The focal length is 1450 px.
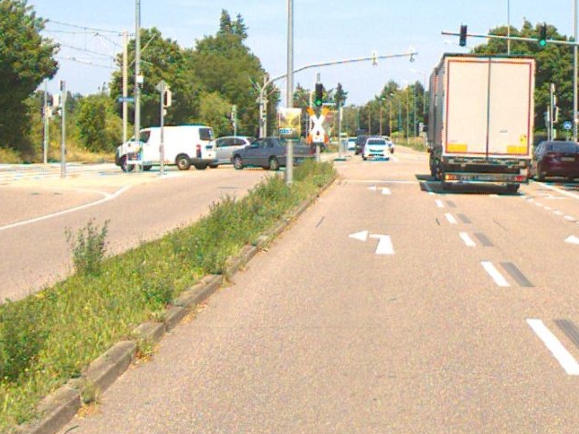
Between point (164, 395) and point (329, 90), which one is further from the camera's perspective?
point (329, 90)

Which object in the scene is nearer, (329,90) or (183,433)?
(183,433)

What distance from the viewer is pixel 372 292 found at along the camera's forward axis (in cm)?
1467

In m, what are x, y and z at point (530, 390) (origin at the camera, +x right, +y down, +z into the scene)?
(1.50, 1.03, 8.98)

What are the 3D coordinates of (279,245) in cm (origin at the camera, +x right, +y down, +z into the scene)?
(-13, 38, 2086)

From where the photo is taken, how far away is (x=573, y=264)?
18240 millimetres

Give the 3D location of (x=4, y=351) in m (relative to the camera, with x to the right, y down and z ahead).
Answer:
(-1.60, 0.72, 8.38)

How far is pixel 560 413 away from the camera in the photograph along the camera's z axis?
8.18 meters

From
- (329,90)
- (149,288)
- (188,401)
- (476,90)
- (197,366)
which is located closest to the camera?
(188,401)

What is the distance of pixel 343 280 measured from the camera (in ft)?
52.4

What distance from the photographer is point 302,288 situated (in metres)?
15.1

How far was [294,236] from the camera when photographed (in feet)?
75.0

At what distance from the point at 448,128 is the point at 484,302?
2634 centimetres

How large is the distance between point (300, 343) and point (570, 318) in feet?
9.58

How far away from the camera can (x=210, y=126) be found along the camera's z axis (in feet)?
220

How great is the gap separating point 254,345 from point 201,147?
55.9 meters

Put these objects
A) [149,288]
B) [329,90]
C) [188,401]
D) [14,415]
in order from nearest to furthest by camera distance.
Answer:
[14,415]
[188,401]
[149,288]
[329,90]

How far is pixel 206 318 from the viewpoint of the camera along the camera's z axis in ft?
40.7

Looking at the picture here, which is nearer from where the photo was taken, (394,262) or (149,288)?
(149,288)

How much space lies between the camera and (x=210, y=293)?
14024 millimetres

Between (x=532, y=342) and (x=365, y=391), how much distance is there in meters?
2.54

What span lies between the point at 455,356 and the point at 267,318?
2526mm

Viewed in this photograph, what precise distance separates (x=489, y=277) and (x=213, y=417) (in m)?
8.81
